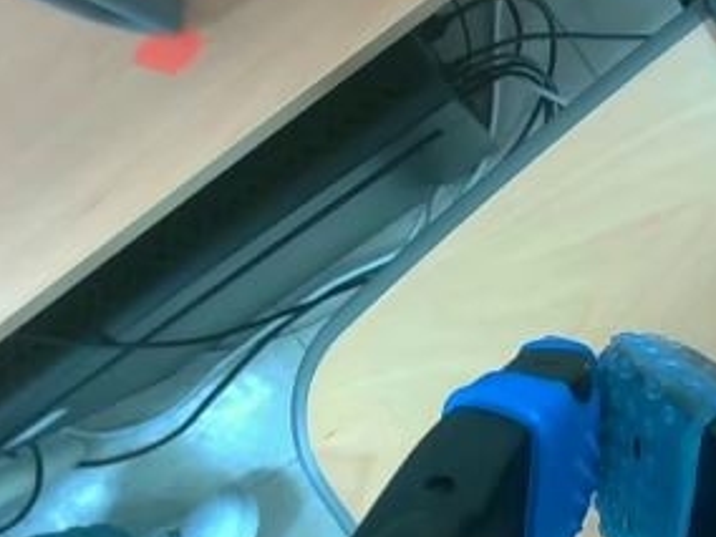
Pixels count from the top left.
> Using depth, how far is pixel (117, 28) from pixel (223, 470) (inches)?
34.1 in
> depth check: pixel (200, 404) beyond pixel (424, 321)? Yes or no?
yes
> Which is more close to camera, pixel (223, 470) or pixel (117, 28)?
pixel (117, 28)
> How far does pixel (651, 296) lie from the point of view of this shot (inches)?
15.3 in
